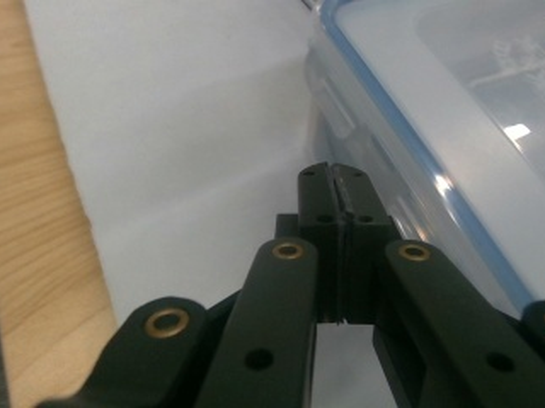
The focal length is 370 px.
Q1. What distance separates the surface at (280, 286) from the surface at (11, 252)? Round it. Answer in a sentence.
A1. The Euclidean distance from the surface at (280, 286) to the surface at (11, 252) measures 14cm.

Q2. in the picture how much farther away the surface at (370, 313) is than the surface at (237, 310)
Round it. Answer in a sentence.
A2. The distance from the camera to the surface at (370, 313) exceeds that to the surface at (237, 310) by 2cm.

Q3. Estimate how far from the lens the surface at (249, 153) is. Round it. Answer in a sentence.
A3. The distance from the camera to the surface at (249, 153) comes out to 16cm.

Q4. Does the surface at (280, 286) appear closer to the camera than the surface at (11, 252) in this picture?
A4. yes

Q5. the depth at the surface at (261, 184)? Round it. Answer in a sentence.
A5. The surface at (261, 184) is at a depth of 16cm.

